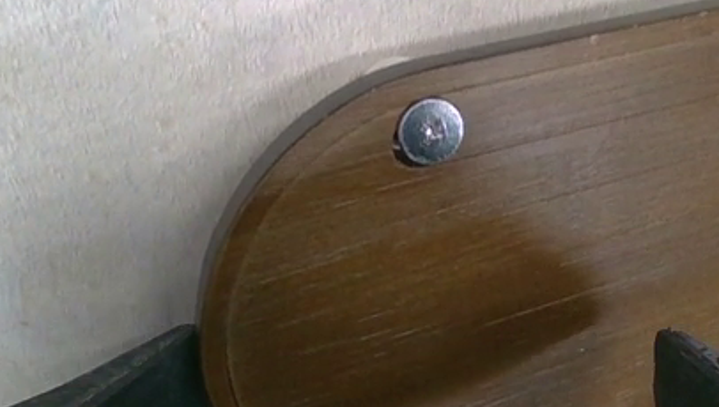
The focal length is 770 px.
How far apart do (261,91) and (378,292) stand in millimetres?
45

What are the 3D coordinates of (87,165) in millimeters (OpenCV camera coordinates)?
(-48, -7, 147)

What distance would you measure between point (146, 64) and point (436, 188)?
0.057 m

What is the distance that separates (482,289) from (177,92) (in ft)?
0.231

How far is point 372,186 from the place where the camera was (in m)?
0.143

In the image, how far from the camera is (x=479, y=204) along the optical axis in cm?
14.9

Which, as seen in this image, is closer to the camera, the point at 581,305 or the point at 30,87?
the point at 30,87

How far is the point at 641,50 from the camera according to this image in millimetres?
147

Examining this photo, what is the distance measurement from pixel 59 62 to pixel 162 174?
2.6 cm

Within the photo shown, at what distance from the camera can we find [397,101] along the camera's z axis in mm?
140

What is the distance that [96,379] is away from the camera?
0.118 m

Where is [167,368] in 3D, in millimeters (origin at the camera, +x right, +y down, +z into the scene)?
(-31, 27, 129)

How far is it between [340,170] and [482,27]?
4.4cm

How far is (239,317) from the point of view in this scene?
0.146 m

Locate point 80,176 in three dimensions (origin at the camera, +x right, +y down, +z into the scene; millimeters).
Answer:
(-50, -5, 147)

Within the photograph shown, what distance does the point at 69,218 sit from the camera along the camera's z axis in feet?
0.490

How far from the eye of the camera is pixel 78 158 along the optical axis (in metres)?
0.146

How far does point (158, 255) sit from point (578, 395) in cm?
9.9

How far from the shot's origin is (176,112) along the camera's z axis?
0.147 m
